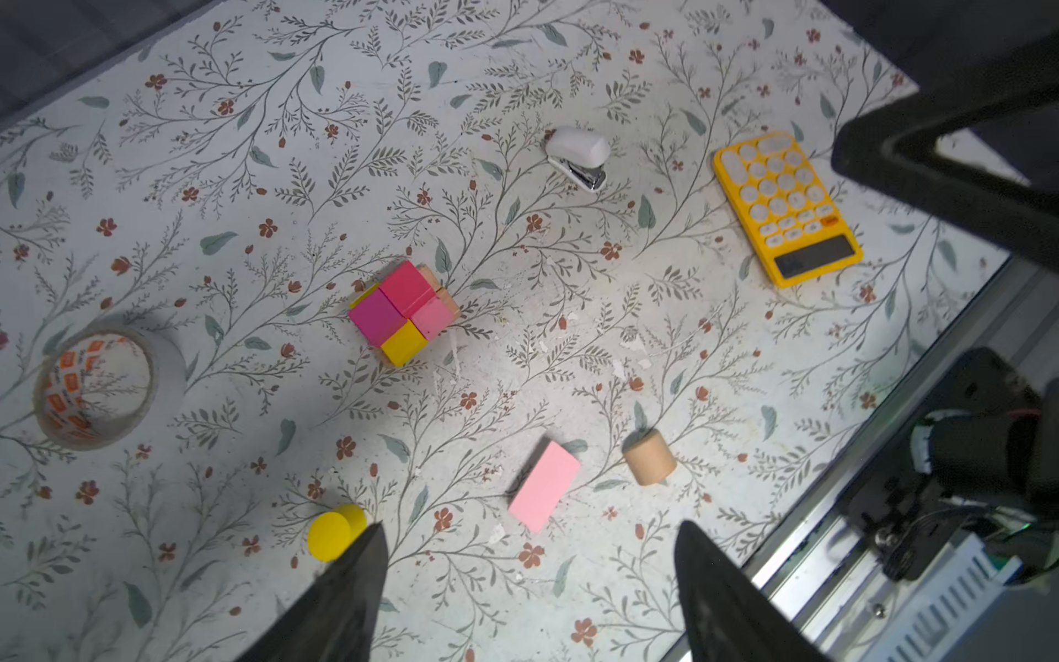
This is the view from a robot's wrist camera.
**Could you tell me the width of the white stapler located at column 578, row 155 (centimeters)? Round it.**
Approx. 6 cm.

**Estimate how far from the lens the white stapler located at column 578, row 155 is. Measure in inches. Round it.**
Approx. 13 in.

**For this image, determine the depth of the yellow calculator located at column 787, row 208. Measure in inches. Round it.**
Approx. 13 in.

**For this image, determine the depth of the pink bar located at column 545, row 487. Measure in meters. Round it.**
Approx. 0.29 m.

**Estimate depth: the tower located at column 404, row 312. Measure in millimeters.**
Approx. 283 mm.

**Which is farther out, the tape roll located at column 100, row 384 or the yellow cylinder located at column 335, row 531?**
The tape roll.

